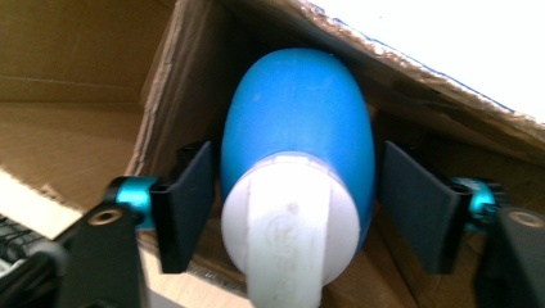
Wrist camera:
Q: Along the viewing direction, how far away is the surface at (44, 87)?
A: 0.164 metres
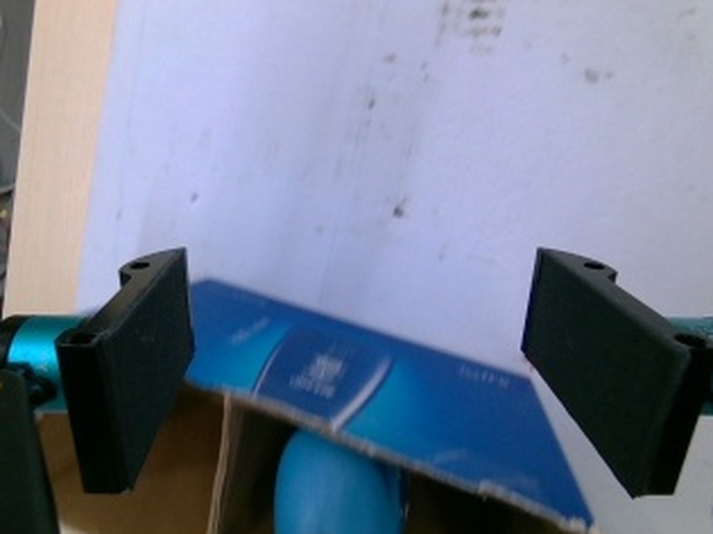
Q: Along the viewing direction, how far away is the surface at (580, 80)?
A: 0.316 metres
